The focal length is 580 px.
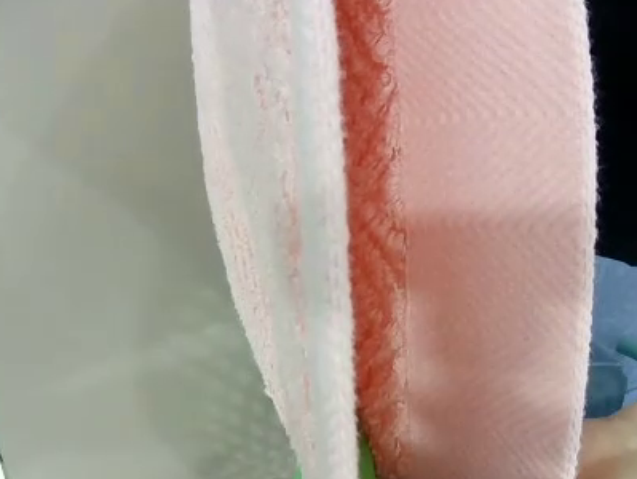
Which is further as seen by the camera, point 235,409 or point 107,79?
point 235,409

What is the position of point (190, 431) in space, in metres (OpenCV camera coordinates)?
(-0.123, 0.183, 0.526)

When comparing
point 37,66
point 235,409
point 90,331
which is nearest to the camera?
point 37,66

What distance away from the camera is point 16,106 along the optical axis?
44.8 cm

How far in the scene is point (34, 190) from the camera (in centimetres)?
46.2

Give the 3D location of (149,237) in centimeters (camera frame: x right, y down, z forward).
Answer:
(-14.8, -0.4, 49.3)

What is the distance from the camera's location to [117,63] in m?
0.466

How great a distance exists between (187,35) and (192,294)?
0.229 metres

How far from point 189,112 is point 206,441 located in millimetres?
309

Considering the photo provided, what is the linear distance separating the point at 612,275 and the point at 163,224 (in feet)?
5.438

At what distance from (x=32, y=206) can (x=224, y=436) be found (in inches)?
11.07

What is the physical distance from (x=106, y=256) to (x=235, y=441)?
0.218 m

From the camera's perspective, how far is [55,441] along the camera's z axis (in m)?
0.494

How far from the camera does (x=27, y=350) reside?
47.7 centimetres

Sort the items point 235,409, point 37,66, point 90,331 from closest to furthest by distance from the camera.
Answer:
1. point 37,66
2. point 90,331
3. point 235,409

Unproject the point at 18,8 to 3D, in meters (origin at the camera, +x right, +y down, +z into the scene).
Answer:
(-0.260, -0.209, 0.435)

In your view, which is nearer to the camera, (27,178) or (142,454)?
(27,178)

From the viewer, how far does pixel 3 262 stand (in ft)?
1.519

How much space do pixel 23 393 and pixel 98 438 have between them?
0.277 feet

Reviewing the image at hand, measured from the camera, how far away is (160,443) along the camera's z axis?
0.520m

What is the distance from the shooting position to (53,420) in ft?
1.612

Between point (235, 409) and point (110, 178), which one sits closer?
point (110, 178)

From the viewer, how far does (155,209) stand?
19.35 inches
